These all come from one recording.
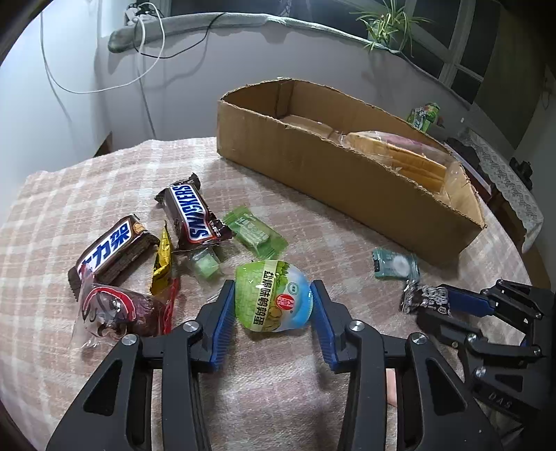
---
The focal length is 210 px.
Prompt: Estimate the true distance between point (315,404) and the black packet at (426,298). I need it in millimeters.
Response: 106 mm.

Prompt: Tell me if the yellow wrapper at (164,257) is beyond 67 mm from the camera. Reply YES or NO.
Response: YES.

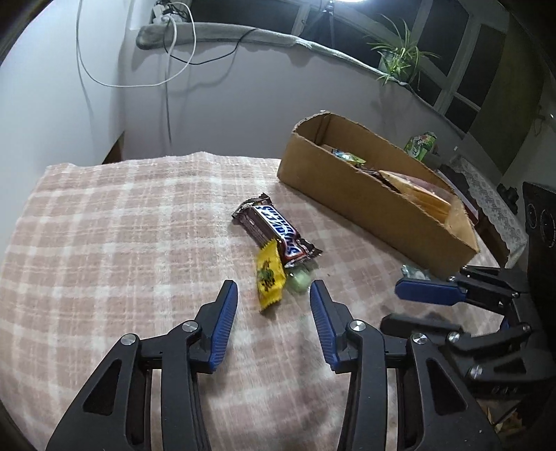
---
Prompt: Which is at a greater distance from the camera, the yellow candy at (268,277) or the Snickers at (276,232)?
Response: The Snickers.

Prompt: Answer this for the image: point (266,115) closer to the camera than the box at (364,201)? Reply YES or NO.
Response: NO.

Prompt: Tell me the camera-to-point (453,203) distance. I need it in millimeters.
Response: 249 mm.

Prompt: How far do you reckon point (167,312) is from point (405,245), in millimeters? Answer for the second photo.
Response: 229 mm.

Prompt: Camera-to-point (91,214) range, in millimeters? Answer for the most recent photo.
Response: 142 mm.

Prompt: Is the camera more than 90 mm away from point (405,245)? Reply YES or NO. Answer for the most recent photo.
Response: YES.

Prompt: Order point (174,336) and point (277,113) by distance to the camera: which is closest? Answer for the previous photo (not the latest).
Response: Point (174,336).

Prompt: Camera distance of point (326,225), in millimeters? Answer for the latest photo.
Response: 208 mm.

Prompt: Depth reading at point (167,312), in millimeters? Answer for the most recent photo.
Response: 117 mm.

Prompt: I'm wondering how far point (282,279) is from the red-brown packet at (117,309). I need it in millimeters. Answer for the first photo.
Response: 83 mm.

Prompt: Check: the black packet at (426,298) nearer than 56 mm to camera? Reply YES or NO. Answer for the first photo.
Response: NO.

